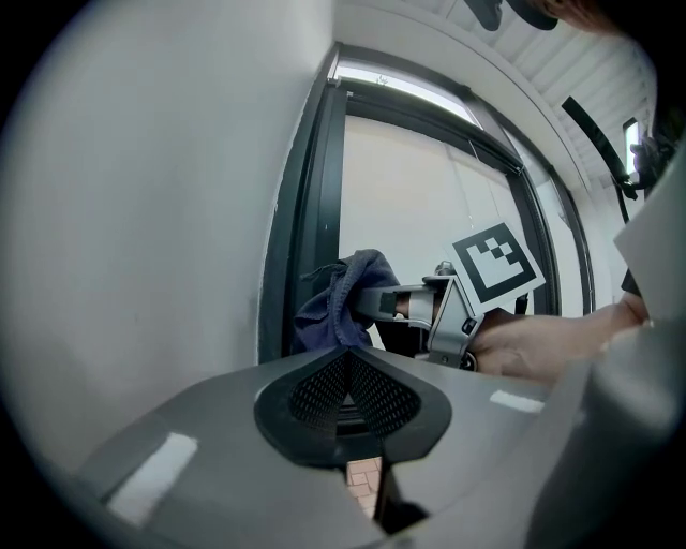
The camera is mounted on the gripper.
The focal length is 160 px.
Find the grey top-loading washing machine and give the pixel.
not in view
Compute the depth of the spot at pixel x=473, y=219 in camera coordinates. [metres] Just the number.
0.393
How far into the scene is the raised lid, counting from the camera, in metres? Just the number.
can't see any raised lid
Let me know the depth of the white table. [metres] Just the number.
no white table visible
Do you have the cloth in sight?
yep
